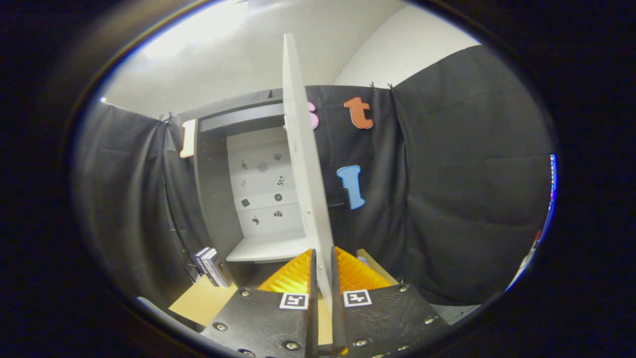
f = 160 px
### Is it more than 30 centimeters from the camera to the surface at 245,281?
yep

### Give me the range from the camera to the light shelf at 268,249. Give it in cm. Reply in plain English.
Somewhere near 55.6 centimeters.

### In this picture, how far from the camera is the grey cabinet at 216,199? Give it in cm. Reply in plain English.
Roughly 53.6 centimeters from the viewpoint.

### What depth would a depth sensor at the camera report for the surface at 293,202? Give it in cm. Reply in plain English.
Looks like 79.2 centimeters.

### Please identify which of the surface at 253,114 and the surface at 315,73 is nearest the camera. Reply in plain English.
Should be the surface at 253,114.

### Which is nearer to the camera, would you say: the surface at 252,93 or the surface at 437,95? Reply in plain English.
The surface at 437,95 is closer.

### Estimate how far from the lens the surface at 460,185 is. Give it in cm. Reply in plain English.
It's about 59.7 centimeters away.

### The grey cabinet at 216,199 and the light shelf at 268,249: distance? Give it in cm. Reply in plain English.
My estimate is 30.0 centimeters.

